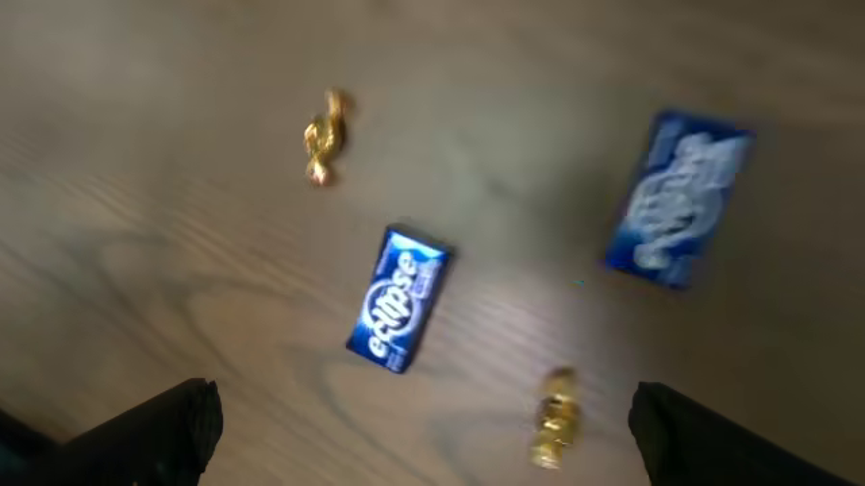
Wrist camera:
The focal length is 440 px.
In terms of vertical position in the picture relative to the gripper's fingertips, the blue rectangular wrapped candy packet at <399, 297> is further up.
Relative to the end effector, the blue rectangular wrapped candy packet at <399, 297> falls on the left.
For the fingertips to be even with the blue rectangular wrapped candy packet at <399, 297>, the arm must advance 15.3 centimeters.
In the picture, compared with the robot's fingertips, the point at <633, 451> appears lower.
